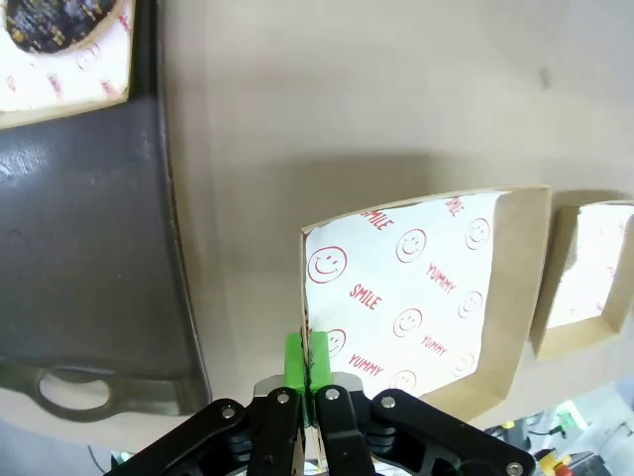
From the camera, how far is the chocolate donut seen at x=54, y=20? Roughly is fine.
Approximately 13 centimetres.

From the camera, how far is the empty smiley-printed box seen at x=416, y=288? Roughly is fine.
Approximately 16 centimetres.

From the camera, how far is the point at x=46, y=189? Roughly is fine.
Approximately 20 centimetres.

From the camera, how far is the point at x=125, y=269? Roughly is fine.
Approximately 23 centimetres.

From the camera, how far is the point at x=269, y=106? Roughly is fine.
Approximately 20 centimetres.

